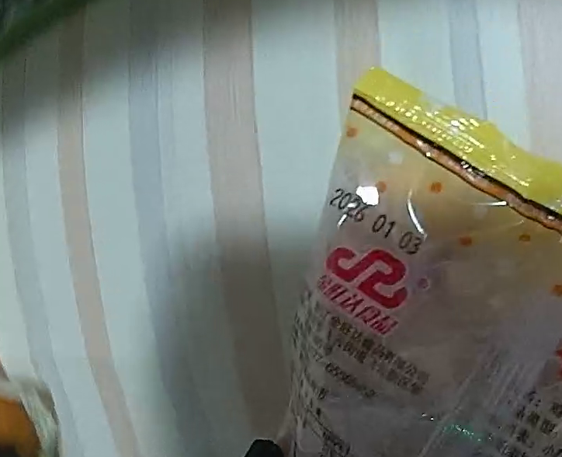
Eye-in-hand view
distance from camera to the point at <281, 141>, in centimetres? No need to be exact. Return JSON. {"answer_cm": 12}
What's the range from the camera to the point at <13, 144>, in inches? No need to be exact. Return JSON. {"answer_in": 6}
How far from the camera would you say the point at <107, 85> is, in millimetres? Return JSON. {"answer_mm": 142}
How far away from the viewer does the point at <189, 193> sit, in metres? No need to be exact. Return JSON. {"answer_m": 0.13}
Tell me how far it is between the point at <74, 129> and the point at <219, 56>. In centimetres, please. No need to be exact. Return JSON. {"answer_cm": 6}
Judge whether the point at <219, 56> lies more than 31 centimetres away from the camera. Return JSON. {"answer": false}
